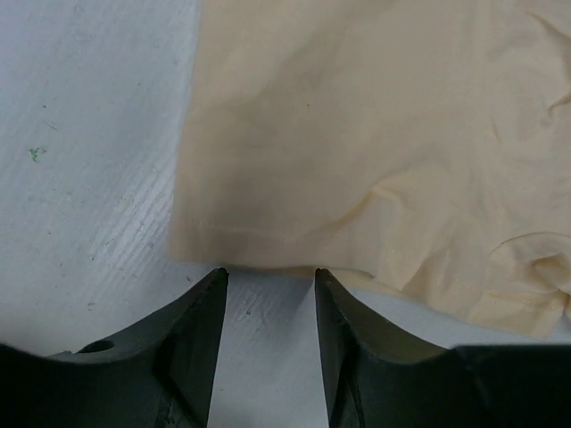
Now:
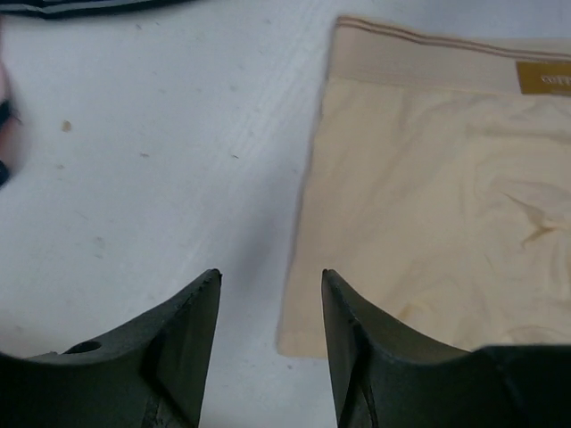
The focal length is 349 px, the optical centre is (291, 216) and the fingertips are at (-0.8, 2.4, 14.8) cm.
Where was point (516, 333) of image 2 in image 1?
[520, 242]
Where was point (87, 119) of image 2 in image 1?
out of view
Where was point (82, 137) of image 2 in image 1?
out of view
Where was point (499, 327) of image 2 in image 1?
[497, 233]
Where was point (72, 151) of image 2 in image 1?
out of view
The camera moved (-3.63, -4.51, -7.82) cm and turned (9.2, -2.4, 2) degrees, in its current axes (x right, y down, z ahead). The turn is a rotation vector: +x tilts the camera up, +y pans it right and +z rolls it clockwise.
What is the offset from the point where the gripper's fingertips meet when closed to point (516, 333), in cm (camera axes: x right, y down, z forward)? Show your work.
Same point in image 1: (520, 242)
Lens distortion: small
Corrected for the turn = (520, 242) rotated by (-9.2, 2.4, -2) degrees = (549, 292)
Parallax in y = 292 − 333 = -41 px
Pixels from centre = 292 − 216 = 76 px
Depth = (focal length × move down − pixels from centre × move ahead) ÷ parallax = (349 × (-4.51) − 76 × (-7.82)) ÷ (-41) = (-1573.99 − (-594.32)) ÷ (-41) = -979.67 ÷ (-41) = 23.9 cm
Right of the camera ≈ 15.7 cm
Down from the camera ≈ 8.1 cm
From the fingertips = (right, down, depth) − fingertips = (15.7, 8.1, 23.9) − (-0.8, 2.4, 14.8) = (16.5, 5.7, 9.1) cm
Between the fingers? no
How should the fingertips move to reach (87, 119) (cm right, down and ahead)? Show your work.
Same point in image 1: out of view, so can't triangulate
Estimated depth ≈ 20.2 cm
Right of the camera = (x − centre x) × depth ÷ focal length = (87 − 291) × 20.2 ÷ 349 = -11.8 cm
Down from the camera = (y − centre y) × depth ÷ focal length = (119 − 216) × 20.2 ÷ 349 = -5.6 cm
From the fingertips = (right, down, depth) − fingertips = (-11.8, -5.6, 20.2) − (-0.8, 2.4, 14.8) = (-11.0, -8.0, 5.4) cm
Between the fingers? no
